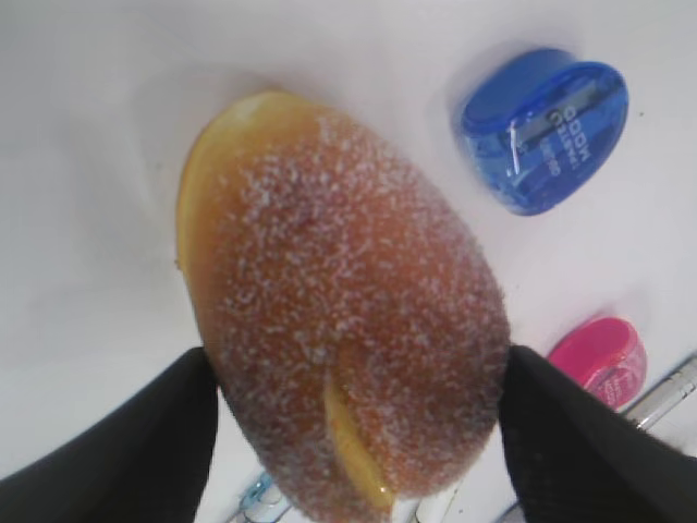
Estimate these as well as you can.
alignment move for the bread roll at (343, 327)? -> Left: 0.003 m and up: 0.025 m
